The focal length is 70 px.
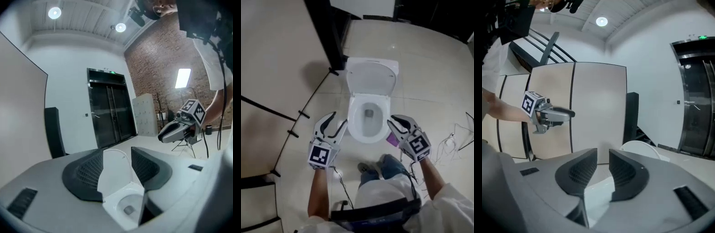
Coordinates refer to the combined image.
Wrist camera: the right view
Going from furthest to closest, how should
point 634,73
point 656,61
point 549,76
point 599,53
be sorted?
point 599,53 > point 634,73 > point 656,61 > point 549,76

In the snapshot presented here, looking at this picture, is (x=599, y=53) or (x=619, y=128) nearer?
(x=619, y=128)

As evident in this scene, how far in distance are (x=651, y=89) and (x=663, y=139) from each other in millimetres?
1573

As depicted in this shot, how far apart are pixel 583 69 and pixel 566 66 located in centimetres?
30.7

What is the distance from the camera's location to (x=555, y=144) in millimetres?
1043

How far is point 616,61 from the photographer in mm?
2909

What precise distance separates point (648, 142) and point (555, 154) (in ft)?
7.875

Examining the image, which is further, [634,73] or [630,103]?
[634,73]

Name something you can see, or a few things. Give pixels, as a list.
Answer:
- lid [642,147]

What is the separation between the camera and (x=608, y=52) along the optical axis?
314.5 centimetres

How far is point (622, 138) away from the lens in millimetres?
1118

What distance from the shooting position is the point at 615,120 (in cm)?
108.0

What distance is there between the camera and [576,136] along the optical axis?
1.059 metres

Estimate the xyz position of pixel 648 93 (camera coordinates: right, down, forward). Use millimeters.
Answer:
(1602, -754, 1813)

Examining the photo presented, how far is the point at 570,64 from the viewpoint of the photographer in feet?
3.077

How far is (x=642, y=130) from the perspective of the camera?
205.5 cm

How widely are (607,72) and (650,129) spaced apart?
2.027 m

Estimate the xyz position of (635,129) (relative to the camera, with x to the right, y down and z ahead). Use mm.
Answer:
(577, 201, 993)
